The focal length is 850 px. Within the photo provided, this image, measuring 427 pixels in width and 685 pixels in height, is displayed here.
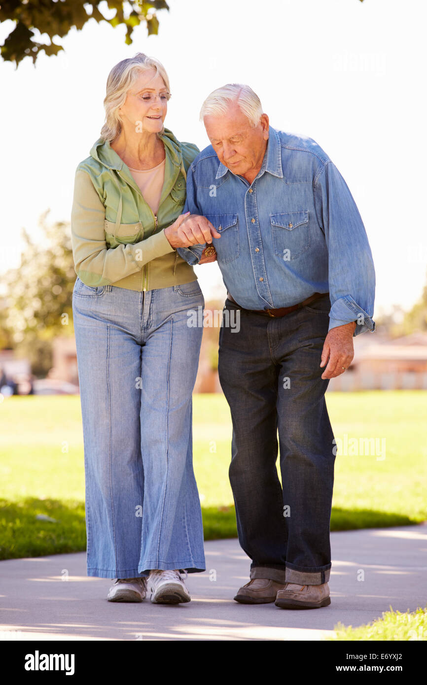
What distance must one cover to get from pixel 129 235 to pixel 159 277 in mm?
211

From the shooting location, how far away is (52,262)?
3434cm

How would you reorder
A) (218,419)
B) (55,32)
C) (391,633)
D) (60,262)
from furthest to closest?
1. (60,262)
2. (218,419)
3. (55,32)
4. (391,633)

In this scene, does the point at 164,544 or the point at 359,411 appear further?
the point at 359,411

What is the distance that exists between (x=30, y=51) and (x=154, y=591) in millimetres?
5332

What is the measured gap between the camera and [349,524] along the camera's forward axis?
615 cm

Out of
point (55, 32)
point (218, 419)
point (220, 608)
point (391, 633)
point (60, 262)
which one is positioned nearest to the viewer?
point (391, 633)

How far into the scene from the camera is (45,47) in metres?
7.18

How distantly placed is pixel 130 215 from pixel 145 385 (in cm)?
70

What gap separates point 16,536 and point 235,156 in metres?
2.87

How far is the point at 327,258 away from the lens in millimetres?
3545

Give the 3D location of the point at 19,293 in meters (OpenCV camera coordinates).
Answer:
(-8.00, -2.03, 35.28)

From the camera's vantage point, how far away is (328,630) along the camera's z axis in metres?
2.81

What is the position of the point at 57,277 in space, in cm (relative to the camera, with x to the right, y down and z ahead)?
(-626, -263, 3434)

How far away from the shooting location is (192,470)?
3.61m

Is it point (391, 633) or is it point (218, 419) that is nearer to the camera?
point (391, 633)

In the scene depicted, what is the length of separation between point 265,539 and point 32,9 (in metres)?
5.37

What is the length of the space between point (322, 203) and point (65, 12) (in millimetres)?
4723

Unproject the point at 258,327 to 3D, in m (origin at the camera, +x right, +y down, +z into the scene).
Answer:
(0.19, -0.06, 3.54)

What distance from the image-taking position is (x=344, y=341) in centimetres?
330

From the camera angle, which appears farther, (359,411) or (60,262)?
(60,262)

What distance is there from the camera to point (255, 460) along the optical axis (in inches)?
140

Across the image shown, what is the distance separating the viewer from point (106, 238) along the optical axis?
3.54m
